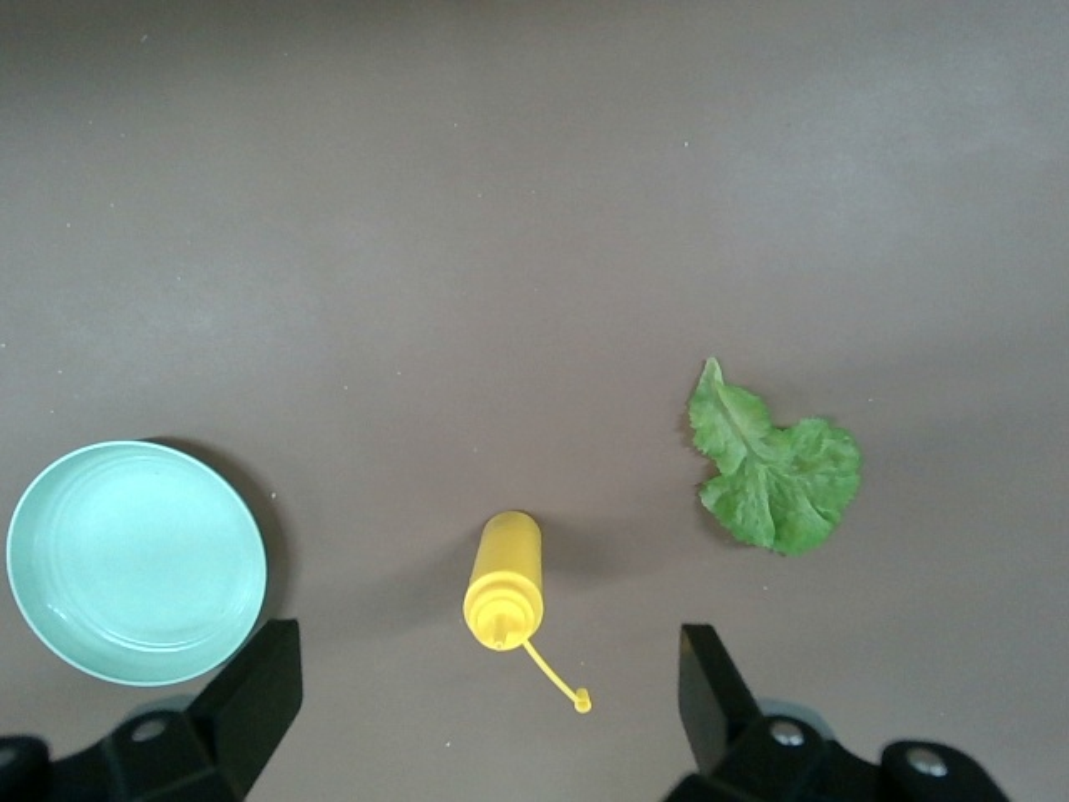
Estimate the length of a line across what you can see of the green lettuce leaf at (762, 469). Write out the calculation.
Physical size ≈ 14.1 cm
Edges: (691, 430), (842, 513)
Size in the image = sqrt((842 - 691)^2 + (513 - 430)^2) = 172 px
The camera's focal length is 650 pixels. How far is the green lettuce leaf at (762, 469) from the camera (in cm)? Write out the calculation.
Depth = focal length * physical size / size in the image = 650 * 14.1 / 172 = 53.3 cm
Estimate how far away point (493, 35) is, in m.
0.471
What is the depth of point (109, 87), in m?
0.474
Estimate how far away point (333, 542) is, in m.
0.521
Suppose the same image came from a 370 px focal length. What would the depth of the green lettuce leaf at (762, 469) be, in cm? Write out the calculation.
Depth = focal length * physical size / size in the image = 370 * 14.1 / 172 = 30.3 cm
